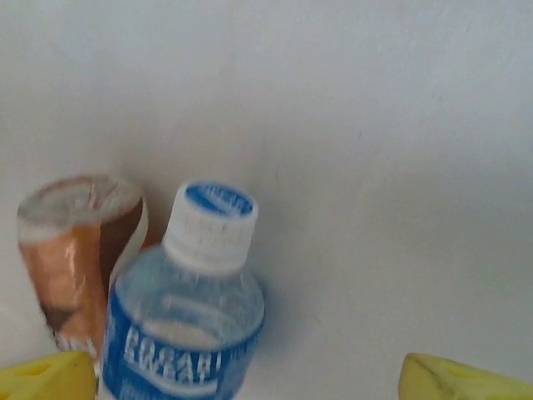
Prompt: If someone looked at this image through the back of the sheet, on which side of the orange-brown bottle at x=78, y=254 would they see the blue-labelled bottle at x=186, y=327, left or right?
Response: left

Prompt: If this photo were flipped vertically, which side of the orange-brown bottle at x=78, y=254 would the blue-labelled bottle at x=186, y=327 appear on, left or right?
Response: right

